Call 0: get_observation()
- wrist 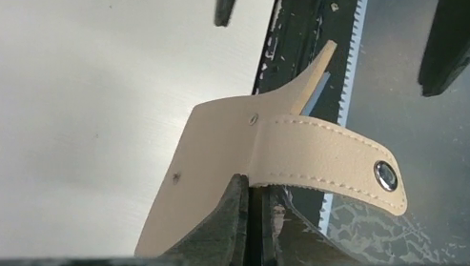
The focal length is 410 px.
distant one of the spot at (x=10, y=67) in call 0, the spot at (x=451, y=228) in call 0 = The spot at (x=451, y=228) in call 0.
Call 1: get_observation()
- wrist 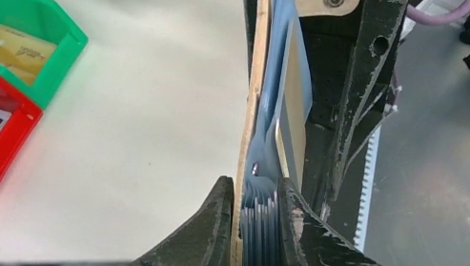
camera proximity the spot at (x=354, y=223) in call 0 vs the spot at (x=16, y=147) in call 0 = The spot at (x=16, y=147) in call 0.
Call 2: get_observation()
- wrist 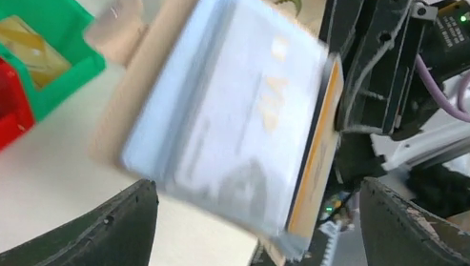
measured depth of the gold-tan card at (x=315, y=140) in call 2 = 20 centimeters.
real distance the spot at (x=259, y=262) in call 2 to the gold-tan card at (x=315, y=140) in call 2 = 41 centimeters.
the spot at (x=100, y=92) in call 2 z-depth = 54 centimeters.
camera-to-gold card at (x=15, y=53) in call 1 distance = 55 centimeters.
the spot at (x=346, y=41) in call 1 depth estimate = 21 centimeters.
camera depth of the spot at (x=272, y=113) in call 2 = 19 centimeters.
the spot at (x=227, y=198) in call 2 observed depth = 17 centimeters.
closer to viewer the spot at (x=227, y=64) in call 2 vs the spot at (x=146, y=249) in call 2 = The spot at (x=146, y=249) in call 2.
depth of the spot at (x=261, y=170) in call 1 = 14 centimeters.
